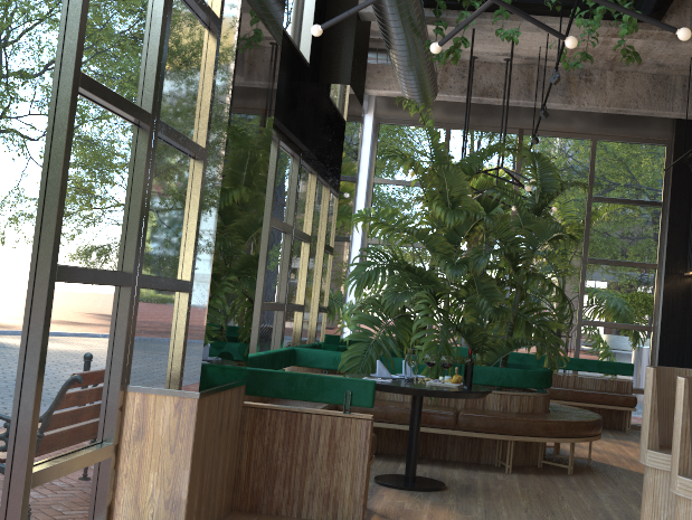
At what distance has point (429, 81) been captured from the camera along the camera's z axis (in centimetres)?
1000

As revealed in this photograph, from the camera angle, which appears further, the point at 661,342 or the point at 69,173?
the point at 661,342

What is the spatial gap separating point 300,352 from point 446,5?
11.1 ft

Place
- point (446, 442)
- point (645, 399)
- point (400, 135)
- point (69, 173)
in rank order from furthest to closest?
point (400, 135) > point (446, 442) > point (645, 399) > point (69, 173)

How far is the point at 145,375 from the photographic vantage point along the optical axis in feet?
16.7

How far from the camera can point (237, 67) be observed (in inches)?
204

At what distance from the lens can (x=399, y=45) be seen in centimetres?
839

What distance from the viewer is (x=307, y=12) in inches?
336

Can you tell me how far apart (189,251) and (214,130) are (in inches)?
24.8

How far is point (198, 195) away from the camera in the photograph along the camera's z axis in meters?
5.10

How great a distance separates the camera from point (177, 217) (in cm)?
510

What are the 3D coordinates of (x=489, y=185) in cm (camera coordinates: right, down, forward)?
(191, -100, 1311)

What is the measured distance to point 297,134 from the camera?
27.6 feet

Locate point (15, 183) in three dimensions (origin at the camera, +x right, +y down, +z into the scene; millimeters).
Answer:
(-1259, -291, 3848)

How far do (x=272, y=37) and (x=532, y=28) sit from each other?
3947 millimetres

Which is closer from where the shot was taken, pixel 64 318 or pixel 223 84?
pixel 64 318

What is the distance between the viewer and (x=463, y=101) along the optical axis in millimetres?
12577

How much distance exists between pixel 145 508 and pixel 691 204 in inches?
372

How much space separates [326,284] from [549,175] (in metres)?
2.44

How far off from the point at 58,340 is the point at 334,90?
5226 millimetres

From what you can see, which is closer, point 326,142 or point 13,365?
point 13,365

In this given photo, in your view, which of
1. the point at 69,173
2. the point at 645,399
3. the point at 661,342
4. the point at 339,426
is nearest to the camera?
the point at 69,173

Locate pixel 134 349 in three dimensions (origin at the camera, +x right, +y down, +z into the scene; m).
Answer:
(-1.06, 0.45, 5.10)
